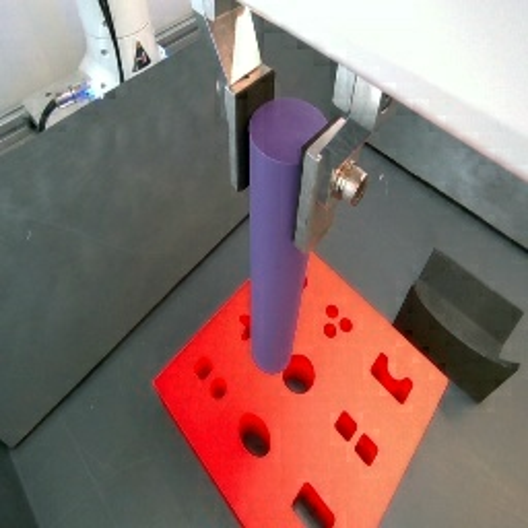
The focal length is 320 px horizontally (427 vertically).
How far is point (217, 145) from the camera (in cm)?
49.8
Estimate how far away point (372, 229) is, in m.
0.523
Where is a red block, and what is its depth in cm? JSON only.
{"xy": [240, 423], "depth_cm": 33.7}
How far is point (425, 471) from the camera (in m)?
0.356
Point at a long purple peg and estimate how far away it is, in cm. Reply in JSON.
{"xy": [275, 248], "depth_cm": 16.1}
